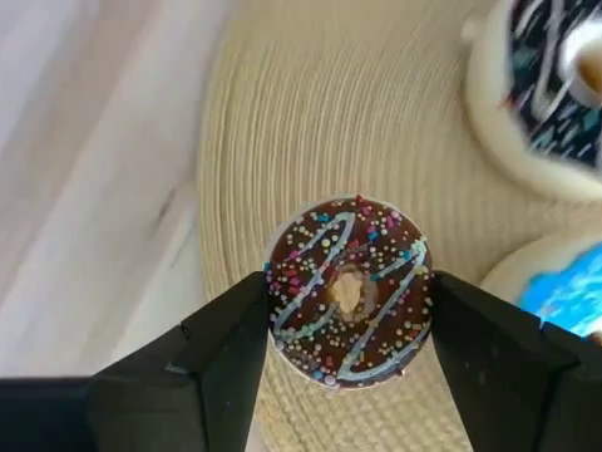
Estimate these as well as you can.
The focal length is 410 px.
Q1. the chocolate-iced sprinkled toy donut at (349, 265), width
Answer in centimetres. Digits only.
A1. 3.8

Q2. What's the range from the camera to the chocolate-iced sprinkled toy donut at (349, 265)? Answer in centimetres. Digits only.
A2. 9.7

